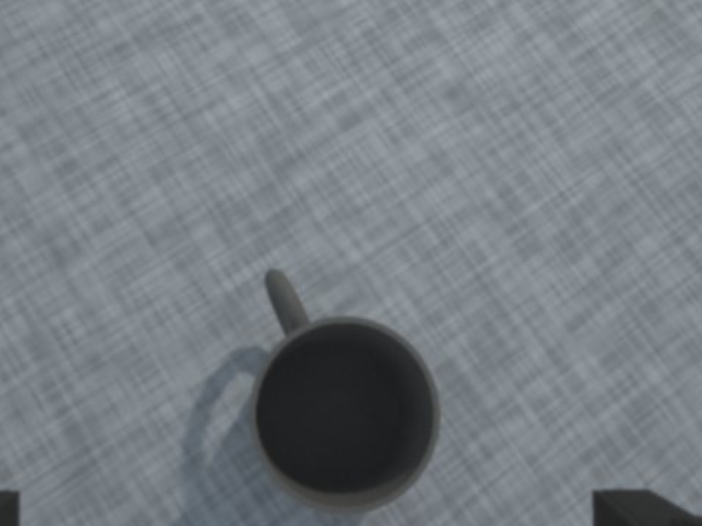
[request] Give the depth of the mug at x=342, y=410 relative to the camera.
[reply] It's roughly 40.3 centimetres from the lens.
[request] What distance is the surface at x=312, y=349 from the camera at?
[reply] Approximately 40.8 centimetres.
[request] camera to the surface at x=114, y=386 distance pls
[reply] Its depth is about 39.4 centimetres.
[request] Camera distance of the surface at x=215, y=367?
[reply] 40.3 centimetres.
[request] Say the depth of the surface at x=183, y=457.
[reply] It's 39.1 centimetres away.
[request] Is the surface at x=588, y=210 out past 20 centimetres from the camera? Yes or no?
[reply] yes
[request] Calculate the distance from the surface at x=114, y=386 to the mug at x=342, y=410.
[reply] Roughly 12.9 centimetres in a straight line.
